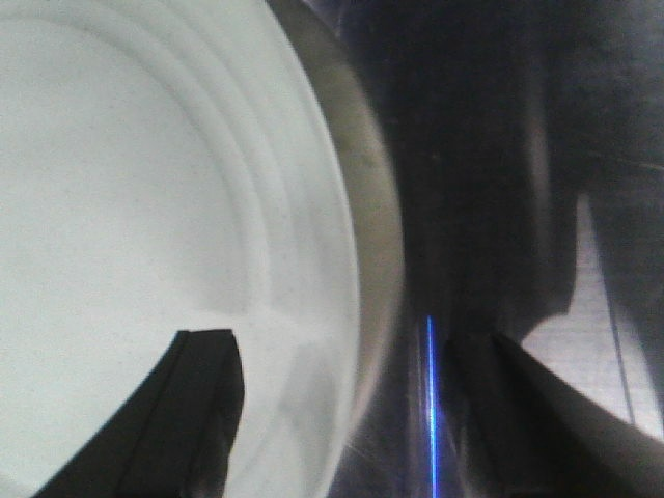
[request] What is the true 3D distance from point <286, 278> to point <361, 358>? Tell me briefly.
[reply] Close to 0.027 metres.
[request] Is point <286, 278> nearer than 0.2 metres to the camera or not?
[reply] yes
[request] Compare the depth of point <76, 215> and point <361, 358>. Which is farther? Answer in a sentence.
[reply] My answer is point <76, 215>.
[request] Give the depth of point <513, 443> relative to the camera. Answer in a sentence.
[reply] The depth is 0.080 metres.
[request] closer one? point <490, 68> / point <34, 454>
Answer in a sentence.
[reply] Point <490, 68> sits closer.
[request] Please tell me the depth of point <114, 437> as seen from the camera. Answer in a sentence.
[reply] The camera is 0.077 metres from point <114, 437>.
